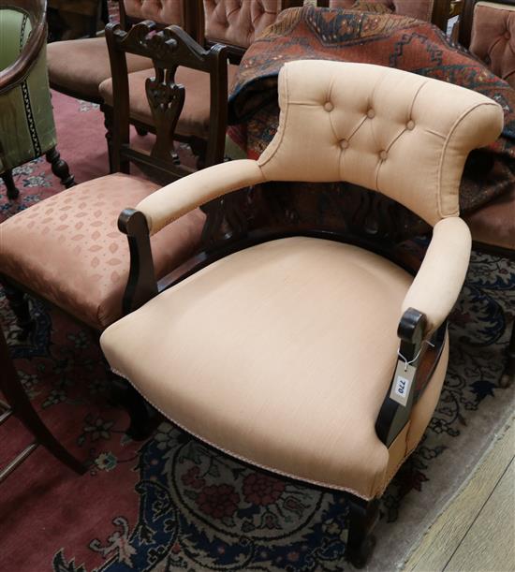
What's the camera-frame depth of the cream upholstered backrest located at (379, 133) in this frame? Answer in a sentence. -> From the lens, the cream upholstered backrest located at (379, 133) is about 170 cm away.
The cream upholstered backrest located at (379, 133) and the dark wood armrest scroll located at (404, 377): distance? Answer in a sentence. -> The cream upholstered backrest located at (379, 133) and the dark wood armrest scroll located at (404, 377) are 53 cm apart.
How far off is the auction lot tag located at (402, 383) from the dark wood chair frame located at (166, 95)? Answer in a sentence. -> The vector from the dark wood chair frame located at (166, 95) to the auction lot tag located at (402, 383) has a length of 97 cm.
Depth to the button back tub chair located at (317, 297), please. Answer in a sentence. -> The estimated depth of the button back tub chair located at (317, 297) from the camera is 169 cm.
